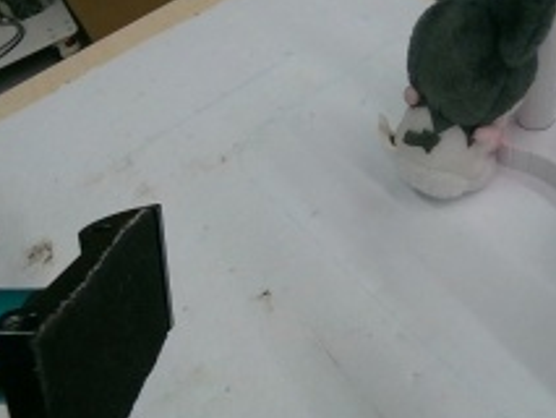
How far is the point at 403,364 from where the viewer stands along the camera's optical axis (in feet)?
0.804

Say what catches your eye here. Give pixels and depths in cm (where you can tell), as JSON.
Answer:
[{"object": "small dark grey stuffed animal", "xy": [473, 58], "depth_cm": 23.8}, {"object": "white post", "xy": [544, 82]}]

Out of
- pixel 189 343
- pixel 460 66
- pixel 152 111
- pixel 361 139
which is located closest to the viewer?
pixel 460 66

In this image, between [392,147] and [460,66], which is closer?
[460,66]

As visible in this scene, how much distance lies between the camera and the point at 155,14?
22.56 inches

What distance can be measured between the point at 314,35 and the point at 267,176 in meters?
0.153

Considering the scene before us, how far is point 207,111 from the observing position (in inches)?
16.32

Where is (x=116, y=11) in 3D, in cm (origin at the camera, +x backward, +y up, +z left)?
(-184.8, 62.5, 50.8)

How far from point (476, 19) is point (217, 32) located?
0.293m

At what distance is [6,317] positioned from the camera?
7.1 centimetres

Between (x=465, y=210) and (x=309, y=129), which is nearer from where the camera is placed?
(x=465, y=210)

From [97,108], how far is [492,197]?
0.308 metres

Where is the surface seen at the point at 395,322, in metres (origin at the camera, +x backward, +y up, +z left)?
(-0.260, -0.053, -0.055)

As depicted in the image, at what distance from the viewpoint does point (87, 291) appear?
0.248ft

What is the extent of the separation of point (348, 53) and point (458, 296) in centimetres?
22.3

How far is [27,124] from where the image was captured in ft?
1.533

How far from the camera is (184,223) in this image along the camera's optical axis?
0.343 metres

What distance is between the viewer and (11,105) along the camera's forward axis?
527mm
